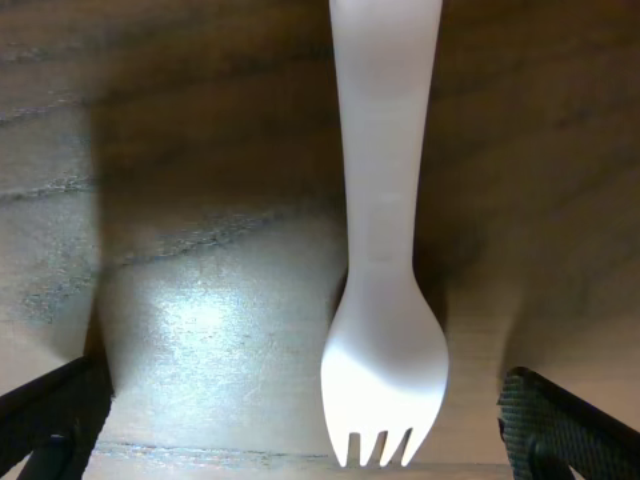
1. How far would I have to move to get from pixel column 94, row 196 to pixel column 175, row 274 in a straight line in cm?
2.1 cm
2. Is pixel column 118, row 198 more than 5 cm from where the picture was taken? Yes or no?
yes
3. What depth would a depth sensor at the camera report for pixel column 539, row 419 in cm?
8.2 cm
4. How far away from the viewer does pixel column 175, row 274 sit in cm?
8.4 cm
